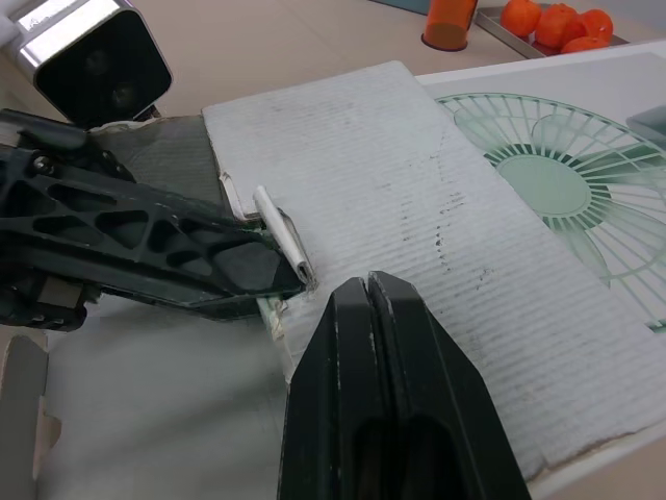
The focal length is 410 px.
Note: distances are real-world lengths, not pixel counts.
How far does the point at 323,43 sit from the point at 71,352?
0.336 meters

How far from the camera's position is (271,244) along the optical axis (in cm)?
10.5

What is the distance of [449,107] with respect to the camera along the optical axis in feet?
0.504

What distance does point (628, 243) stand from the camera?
11.6 centimetres

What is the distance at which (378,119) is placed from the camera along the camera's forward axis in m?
0.143

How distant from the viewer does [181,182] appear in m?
0.129

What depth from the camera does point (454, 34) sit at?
0.386m

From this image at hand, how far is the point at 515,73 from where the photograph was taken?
0.586 feet

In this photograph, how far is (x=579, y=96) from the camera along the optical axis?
169 millimetres

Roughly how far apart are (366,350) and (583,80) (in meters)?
0.178

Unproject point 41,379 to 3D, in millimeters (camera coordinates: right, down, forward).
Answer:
(-112, 47, 155)

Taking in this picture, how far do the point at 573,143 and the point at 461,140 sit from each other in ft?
0.145

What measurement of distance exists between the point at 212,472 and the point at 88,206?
0.098m

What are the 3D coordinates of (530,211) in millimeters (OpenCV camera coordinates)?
(57, -13, 118)

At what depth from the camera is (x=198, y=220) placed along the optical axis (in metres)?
0.098

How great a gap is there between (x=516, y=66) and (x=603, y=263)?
11.6 cm

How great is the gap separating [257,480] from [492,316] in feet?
0.326

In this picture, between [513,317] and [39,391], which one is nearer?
[513,317]

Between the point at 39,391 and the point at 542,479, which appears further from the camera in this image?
the point at 39,391

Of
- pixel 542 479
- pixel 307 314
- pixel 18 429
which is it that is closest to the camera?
pixel 542 479

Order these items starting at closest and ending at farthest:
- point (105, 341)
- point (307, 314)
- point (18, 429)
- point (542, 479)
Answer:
point (542, 479) → point (307, 314) → point (18, 429) → point (105, 341)

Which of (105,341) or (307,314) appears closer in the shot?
(307,314)

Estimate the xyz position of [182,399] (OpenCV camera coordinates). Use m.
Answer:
(-0.058, 0.055, 0.156)
